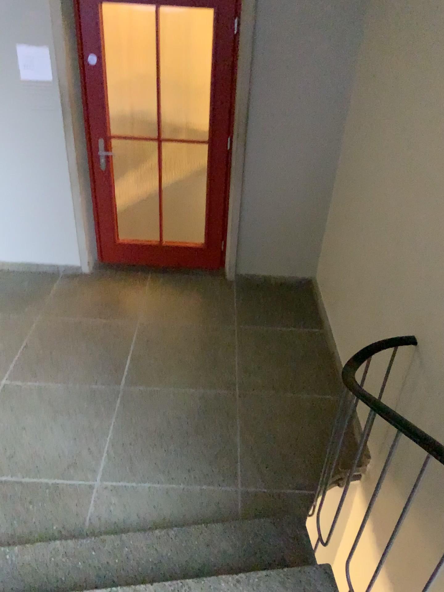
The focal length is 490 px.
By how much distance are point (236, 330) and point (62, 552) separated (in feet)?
6.28

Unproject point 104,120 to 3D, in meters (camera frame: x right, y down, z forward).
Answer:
(-0.87, -1.26, 3.65)

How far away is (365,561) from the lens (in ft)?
8.10

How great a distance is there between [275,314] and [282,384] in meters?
0.77

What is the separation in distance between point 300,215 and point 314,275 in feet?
1.89

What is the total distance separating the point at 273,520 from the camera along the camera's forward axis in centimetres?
229

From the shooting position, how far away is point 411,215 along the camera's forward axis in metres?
2.26

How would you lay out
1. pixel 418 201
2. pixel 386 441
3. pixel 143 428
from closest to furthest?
pixel 418 201
pixel 386 441
pixel 143 428

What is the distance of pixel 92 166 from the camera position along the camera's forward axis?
384 cm

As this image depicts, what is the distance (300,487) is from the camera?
253 cm

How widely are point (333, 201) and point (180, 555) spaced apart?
2.65 metres

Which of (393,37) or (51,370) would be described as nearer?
(393,37)

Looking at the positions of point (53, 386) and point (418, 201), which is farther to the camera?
point (53, 386)

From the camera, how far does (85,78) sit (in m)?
3.48

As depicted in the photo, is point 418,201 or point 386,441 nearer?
point 418,201

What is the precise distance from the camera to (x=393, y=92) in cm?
254

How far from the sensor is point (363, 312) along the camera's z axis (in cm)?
289

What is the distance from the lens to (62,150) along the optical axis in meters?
3.59

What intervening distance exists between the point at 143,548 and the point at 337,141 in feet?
9.41

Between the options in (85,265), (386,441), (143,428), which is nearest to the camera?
(386,441)

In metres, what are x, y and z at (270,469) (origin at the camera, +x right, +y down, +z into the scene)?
(0.26, 0.95, 2.61)

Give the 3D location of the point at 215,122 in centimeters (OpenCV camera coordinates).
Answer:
(-4, -124, 366)

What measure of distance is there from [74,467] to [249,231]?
2.21 metres
